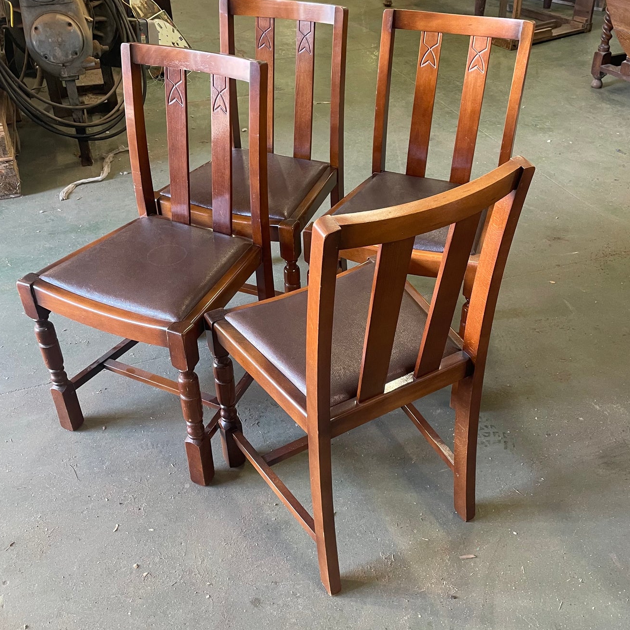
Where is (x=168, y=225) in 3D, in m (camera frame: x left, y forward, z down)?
(0.39, 1.75, -0.24)

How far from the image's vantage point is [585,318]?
2.21 m

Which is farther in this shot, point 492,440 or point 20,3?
point 20,3

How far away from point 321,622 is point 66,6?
2.74m

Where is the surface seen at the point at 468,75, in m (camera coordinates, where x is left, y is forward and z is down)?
(-0.44, 1.86, -0.69)

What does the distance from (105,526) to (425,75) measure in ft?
4.97

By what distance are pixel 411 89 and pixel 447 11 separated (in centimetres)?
174

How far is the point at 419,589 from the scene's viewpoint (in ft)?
4.75

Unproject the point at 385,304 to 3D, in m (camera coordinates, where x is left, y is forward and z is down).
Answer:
(-0.12, 1.09, -0.02)

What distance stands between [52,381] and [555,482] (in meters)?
1.35

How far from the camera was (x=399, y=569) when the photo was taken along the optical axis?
149cm

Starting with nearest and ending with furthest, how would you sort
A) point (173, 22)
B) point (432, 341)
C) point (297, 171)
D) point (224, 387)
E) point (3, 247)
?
point (432, 341)
point (224, 387)
point (297, 171)
point (3, 247)
point (173, 22)

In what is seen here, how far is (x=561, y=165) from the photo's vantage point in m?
3.14

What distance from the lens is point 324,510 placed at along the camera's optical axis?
4.35 ft

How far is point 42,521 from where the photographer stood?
1606 mm

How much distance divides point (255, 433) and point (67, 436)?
1.71 feet

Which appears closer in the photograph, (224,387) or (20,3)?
(224,387)

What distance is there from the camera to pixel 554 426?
1.83 meters

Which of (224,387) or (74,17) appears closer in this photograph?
(224,387)

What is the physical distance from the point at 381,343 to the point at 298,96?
1.19 metres

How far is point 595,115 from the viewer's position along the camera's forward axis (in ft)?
11.9

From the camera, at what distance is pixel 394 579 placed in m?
1.47

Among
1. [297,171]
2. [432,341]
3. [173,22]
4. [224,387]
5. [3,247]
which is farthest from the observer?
[173,22]
